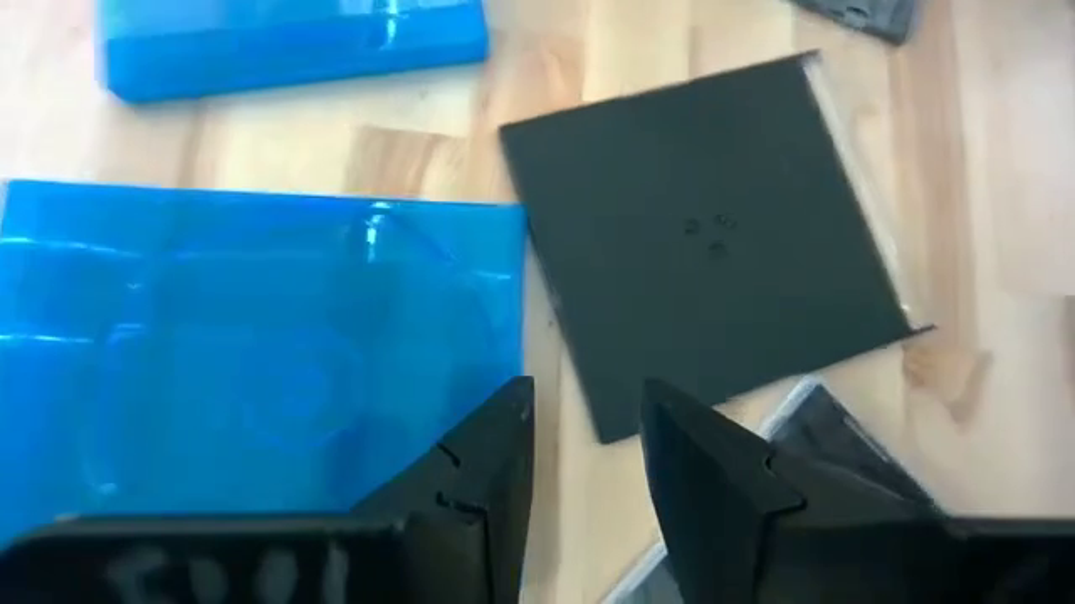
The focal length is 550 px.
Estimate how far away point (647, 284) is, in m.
0.225
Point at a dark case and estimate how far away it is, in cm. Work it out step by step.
Pixel: (714, 237)
Edges: (657, 90), (759, 388)
Span in the image = √((759 − 657)² + (388 − 90)²) = 315 px
Actual span ≈ 13.7 cm
Depth = focal length × actual span / span in the image = 550 × 13.7 / 315 = 23.9 cm
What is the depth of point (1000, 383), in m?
0.242
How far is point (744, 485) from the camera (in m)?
0.065
